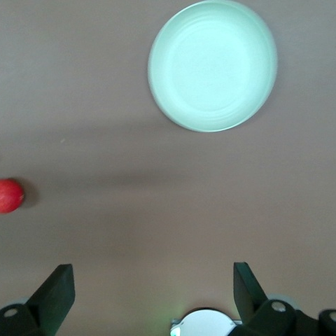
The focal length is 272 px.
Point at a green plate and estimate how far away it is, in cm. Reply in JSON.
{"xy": [211, 64], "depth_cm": 50.4}
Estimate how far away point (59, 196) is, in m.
0.623
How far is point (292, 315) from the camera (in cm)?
9.9
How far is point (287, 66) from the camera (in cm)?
49.5
